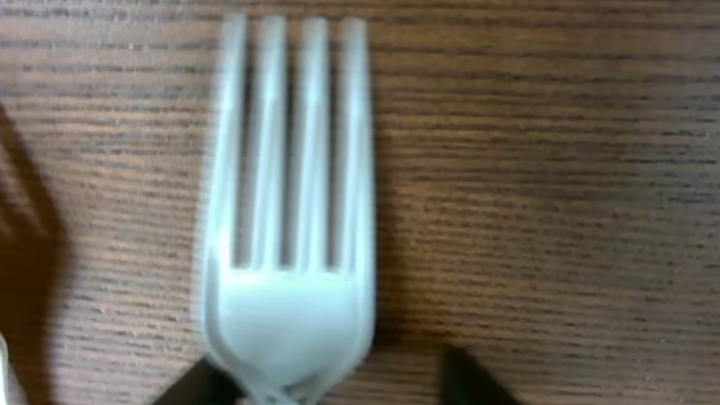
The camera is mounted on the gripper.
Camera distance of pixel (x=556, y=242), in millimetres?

Estimated at 92 mm.

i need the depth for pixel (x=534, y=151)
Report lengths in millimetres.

The depth is 87 mm.

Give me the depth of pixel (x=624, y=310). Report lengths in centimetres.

9.7 cm, roughly.

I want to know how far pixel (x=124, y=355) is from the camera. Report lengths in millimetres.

Roughly 97 mm from the viewpoint.

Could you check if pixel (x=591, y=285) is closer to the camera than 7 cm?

no

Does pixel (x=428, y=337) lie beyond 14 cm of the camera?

no

